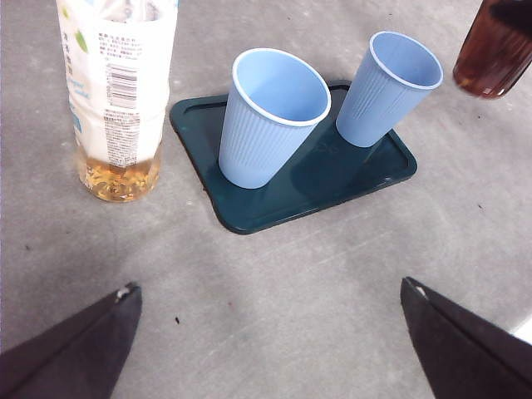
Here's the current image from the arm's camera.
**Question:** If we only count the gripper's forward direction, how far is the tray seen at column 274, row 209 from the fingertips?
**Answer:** 23.6 cm

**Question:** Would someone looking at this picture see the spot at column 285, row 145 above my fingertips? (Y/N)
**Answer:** Y

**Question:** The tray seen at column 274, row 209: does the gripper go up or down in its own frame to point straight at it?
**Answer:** down

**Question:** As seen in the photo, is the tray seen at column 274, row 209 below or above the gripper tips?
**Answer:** above

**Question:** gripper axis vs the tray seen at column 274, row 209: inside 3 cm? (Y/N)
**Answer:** N

